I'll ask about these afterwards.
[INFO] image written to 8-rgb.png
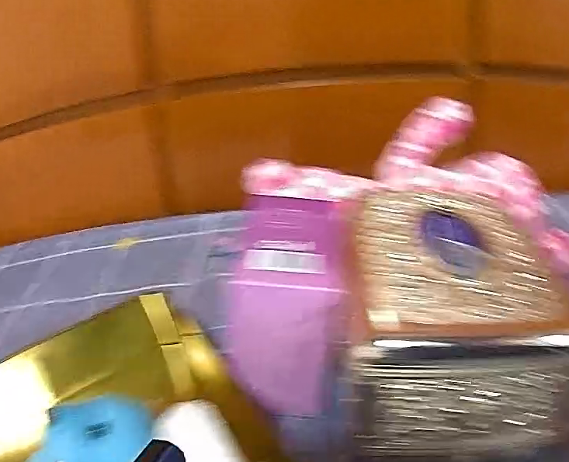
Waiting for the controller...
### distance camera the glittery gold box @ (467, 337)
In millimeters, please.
189 mm

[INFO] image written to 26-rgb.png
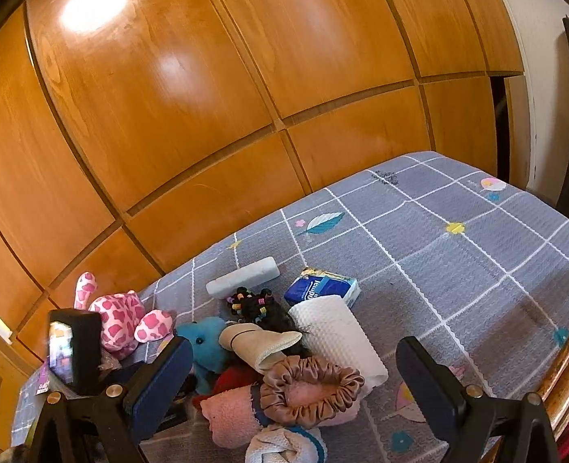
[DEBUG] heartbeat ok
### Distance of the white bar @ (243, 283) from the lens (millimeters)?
317 mm

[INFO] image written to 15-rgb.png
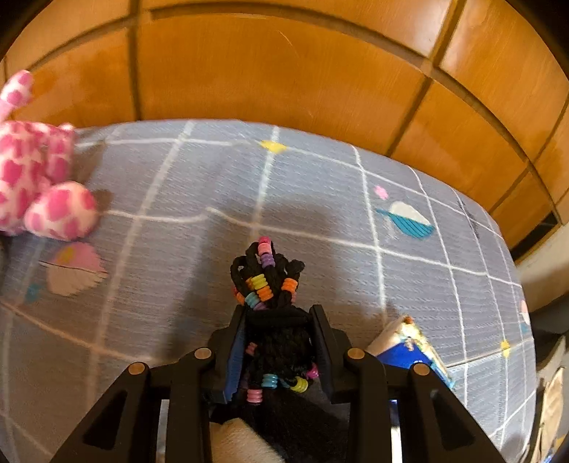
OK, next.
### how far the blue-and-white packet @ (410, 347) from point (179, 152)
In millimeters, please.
258 mm

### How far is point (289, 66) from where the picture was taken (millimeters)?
222 mm

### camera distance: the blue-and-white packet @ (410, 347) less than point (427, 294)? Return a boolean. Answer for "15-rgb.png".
true

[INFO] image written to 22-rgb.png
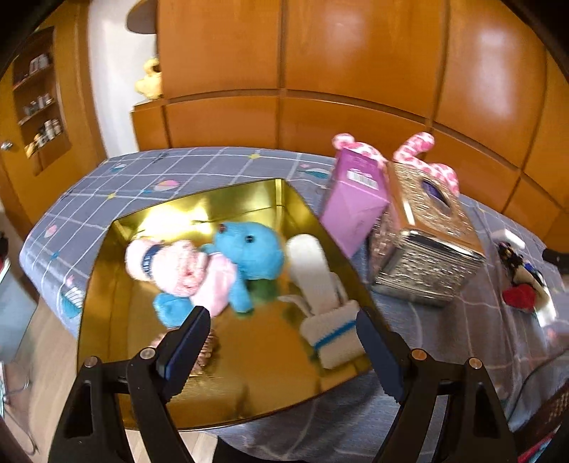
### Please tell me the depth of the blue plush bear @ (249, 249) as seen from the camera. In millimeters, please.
207 mm

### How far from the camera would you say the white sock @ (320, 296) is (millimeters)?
184 mm

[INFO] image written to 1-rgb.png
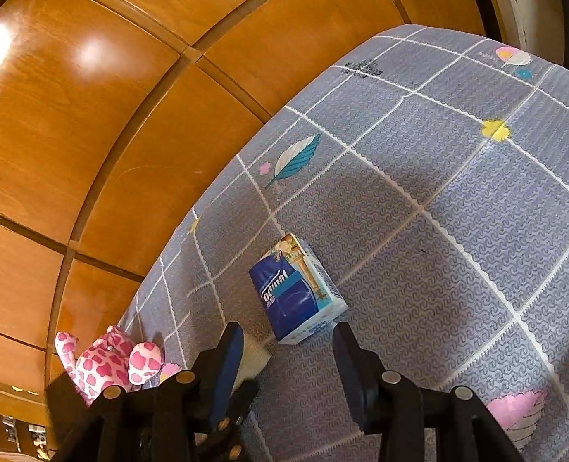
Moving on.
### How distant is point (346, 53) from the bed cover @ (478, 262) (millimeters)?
405 mm

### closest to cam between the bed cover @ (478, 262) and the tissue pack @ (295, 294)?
the bed cover

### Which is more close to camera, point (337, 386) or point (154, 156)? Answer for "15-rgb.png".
point (337, 386)

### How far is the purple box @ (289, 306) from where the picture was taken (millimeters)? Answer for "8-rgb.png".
251 mm

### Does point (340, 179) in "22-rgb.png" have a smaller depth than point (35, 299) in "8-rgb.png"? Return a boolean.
true

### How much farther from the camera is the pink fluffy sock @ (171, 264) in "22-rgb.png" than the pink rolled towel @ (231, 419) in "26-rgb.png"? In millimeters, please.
45 mm

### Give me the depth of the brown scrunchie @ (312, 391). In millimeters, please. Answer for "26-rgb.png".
151 mm

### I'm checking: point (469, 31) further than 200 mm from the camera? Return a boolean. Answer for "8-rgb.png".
true

